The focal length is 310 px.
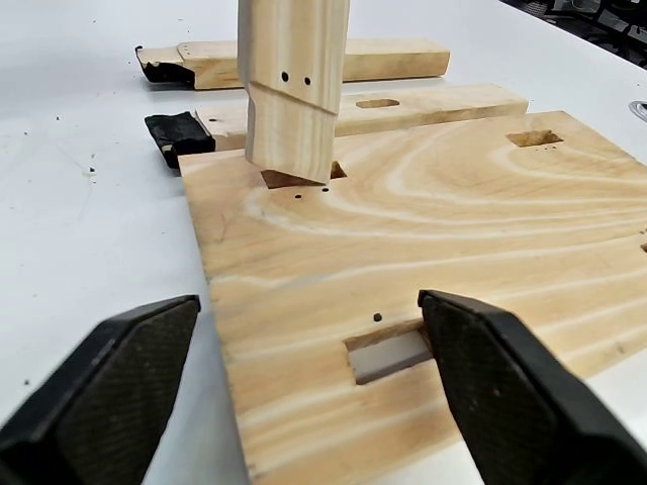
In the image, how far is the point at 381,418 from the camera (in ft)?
0.27

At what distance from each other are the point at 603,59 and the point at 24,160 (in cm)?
54.9

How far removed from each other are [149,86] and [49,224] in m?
0.13

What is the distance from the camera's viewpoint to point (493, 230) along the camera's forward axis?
13.2 centimetres

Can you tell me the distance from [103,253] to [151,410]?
0.09 meters

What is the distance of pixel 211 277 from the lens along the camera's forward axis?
10.4cm

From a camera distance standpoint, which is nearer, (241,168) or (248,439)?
(248,439)

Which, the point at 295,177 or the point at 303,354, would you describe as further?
the point at 295,177

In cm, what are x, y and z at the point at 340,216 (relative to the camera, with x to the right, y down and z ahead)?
(0.9, -2.2, 12.8)

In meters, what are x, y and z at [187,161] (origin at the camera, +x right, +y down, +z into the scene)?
(-0.063, -0.052, 0.148)

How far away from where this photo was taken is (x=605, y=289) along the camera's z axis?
11.7cm

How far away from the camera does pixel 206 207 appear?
0.406ft

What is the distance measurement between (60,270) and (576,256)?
8.25 inches

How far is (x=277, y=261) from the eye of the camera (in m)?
0.11

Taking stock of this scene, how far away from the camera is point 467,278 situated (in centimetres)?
11.5

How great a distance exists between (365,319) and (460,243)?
0.186ft

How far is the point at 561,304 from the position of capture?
4.39 inches

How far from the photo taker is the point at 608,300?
0.374 ft

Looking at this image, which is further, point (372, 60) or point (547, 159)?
point (372, 60)

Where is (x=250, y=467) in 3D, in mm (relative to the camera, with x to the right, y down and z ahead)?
(-16, 47, 74)

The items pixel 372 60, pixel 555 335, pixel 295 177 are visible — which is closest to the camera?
pixel 555 335

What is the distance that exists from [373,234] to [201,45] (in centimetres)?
19.8

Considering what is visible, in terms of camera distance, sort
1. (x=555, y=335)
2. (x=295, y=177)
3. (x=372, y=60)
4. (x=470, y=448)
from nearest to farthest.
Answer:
(x=470, y=448), (x=555, y=335), (x=295, y=177), (x=372, y=60)
